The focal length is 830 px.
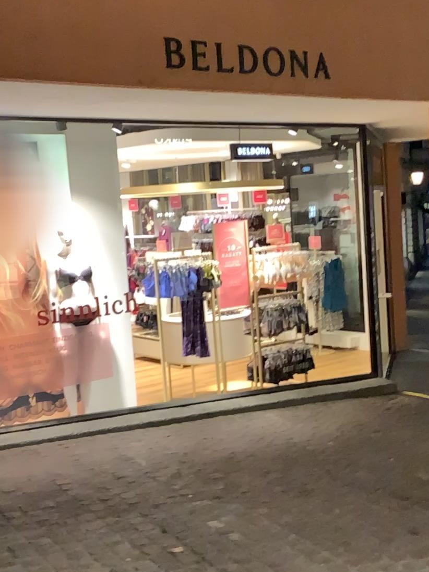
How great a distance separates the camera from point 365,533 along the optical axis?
4094 millimetres

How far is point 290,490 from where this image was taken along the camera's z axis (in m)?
4.74

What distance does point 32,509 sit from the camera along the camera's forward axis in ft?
14.3

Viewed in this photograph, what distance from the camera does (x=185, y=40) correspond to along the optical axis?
491 centimetres

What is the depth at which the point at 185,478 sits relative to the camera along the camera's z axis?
4.94 metres

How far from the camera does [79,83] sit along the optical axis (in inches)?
178

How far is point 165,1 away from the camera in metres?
4.83

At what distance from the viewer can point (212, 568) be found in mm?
3674
